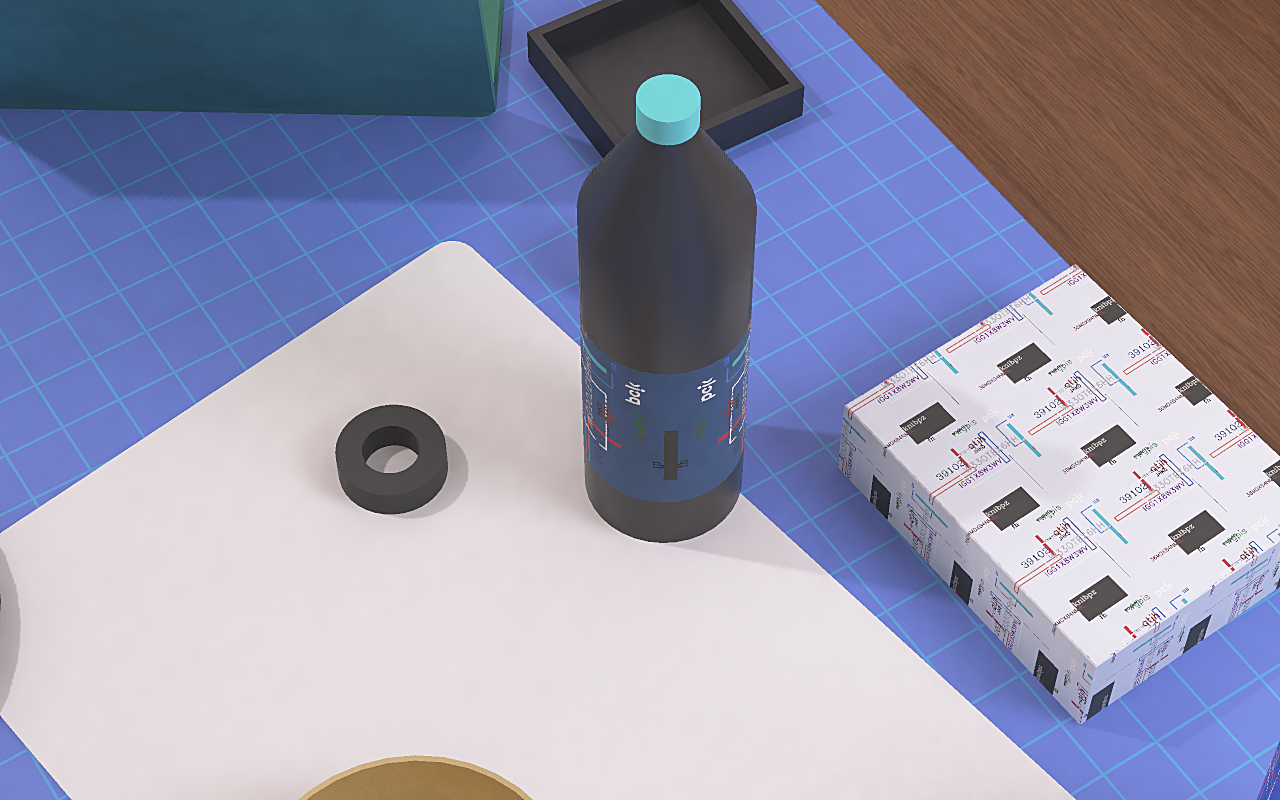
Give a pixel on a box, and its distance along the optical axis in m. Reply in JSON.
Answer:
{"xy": [1073, 489], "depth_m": 1.423}

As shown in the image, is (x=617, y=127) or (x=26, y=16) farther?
(x=617, y=127)

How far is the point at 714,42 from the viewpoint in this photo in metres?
1.692

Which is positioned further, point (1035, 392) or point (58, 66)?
point (58, 66)

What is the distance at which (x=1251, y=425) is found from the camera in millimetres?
2339

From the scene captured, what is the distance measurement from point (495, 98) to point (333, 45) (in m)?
0.128

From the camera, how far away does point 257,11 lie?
1.517 metres

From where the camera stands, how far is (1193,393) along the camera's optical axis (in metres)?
1.460

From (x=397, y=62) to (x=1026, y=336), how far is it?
404 millimetres

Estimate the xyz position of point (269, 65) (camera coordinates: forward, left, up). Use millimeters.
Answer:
(1590, 219, 198)

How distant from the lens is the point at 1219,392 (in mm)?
2360

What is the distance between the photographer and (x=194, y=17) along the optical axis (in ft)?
5.009

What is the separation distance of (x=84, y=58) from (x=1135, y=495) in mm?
662

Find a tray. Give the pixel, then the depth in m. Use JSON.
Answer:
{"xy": [664, 40], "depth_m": 1.693}

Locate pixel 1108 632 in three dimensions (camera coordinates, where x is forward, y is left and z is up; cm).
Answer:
(137.1, -23.9, -11.9)

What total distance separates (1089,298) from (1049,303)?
0.075 ft

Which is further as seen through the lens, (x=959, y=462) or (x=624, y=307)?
(x=959, y=462)

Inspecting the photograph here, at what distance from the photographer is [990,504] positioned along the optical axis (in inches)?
55.79

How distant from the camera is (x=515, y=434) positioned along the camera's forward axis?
1.516 meters
